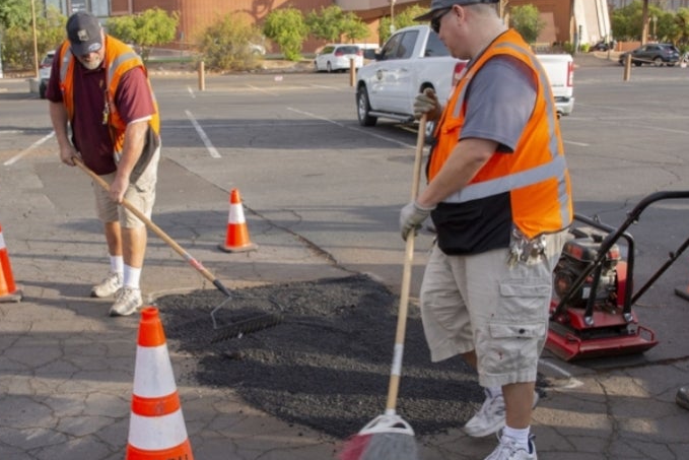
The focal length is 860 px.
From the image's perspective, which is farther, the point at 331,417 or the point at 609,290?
the point at 609,290

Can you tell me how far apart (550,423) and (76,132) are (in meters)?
3.60

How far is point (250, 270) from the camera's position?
6801 mm

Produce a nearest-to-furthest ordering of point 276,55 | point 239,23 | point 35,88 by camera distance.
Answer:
point 35,88, point 239,23, point 276,55

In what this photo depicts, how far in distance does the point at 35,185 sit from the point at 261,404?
7.68 m

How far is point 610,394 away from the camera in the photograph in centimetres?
454

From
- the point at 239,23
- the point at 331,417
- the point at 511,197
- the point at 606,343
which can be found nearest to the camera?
the point at 511,197

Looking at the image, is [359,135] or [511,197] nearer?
[511,197]

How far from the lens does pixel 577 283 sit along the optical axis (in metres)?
4.63

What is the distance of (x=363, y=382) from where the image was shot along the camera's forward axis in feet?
14.8

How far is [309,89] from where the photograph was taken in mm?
30948

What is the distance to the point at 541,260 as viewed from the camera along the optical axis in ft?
11.3

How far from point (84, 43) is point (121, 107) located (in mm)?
454

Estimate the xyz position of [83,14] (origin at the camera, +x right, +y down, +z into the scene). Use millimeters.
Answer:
(-1656, -1366, 5369)

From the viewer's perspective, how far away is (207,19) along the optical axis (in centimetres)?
6462

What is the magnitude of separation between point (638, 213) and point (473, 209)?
4.39 ft

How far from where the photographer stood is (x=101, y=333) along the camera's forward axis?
5358 mm

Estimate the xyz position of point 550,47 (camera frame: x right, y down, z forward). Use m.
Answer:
(16.90, -15.06, 73.29)

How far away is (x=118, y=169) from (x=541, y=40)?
75209mm

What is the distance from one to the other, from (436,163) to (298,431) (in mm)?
1425

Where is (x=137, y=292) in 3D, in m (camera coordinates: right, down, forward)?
(-1.42, 0.43, 5.77)

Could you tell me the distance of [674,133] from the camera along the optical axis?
1592cm

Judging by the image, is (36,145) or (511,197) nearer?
(511,197)
